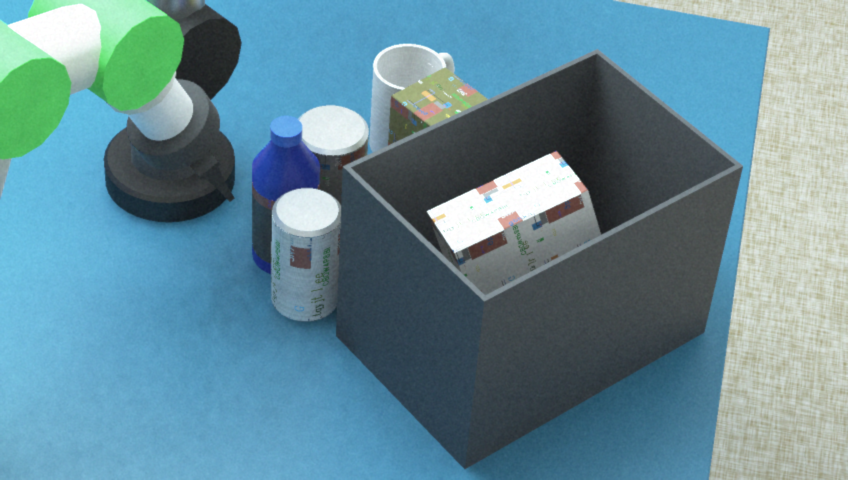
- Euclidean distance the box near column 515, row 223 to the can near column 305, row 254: 0.22 m
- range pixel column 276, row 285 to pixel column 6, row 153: 0.39 m
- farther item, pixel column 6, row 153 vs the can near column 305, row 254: the can near column 305, row 254
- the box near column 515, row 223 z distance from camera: 1.71 m
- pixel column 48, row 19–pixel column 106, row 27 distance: 0.05 m
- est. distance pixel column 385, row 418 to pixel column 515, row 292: 0.24 m
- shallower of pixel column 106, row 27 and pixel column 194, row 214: pixel column 106, row 27
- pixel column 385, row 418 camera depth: 1.82 m
